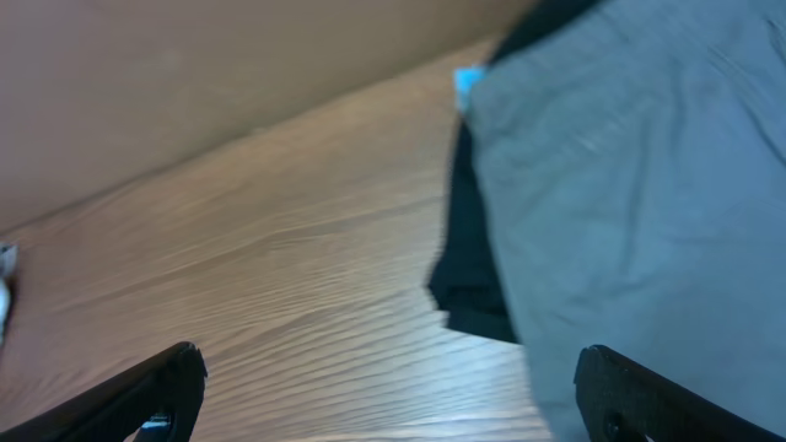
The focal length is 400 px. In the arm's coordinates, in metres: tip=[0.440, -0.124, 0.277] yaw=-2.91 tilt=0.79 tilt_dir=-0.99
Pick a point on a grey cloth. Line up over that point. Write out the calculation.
Grey cloth: at (626, 118)
Spot straight below the gripper: (495, 349)
Gap right in the image ≈ 0.124 m
Gap up in the image ≈ 0.187 m
Image right, in the arm's axes = (cos(yaw), sin(yaw)) = (cos(-2.91), sin(-2.91)) = (-0.973, -0.230)
Image up, in the arm's axes = (-sin(yaw), cos(yaw)) = (0.230, -0.973)
Move = gap right × image right + gap up × image up = 0.124 × (-0.973, -0.230) + 0.187 × (0.230, -0.973) = (-0.078, -0.210) m
Target = tip + move = (0.440, -0.124) + (-0.078, -0.210) = (0.362, -0.334) m
Length of the move = √((-0.078)² + (-0.210)²) = 0.224 m
Lined up to begin with (within 0.02 m)? 0.224 ≥ 0.02, so no
